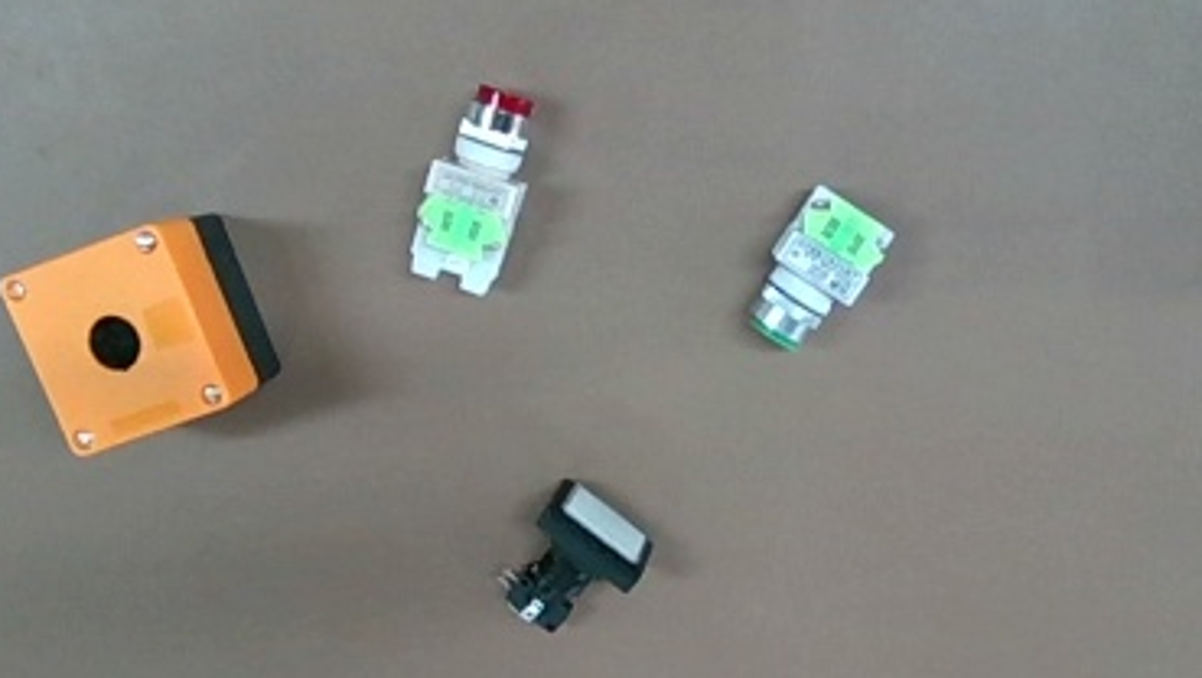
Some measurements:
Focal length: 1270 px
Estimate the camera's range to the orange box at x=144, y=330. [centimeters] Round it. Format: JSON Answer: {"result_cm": 49}
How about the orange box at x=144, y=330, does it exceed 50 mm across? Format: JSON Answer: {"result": true}
